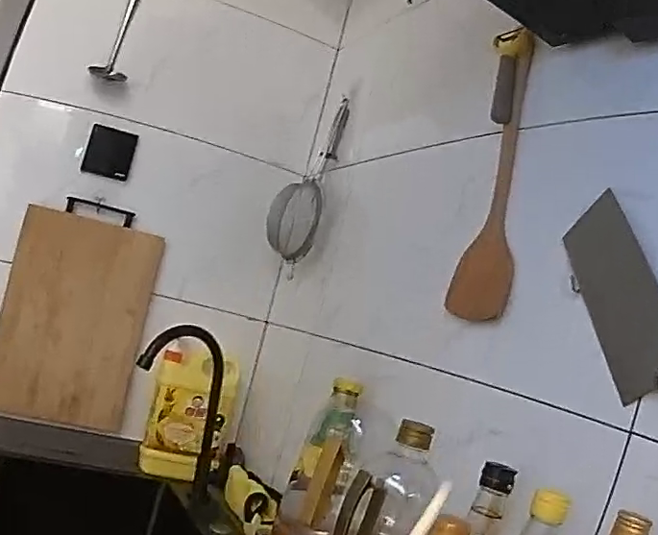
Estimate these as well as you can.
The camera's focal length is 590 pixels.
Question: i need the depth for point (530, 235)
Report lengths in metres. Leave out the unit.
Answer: 0.617

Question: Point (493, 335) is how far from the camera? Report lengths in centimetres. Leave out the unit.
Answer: 62.1

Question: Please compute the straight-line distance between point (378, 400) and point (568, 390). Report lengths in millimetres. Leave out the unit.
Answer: 303

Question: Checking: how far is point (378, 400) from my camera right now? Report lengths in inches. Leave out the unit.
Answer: 30.0

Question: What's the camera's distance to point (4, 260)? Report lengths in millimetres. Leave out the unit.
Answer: 926

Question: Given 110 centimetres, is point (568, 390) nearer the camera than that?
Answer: Yes

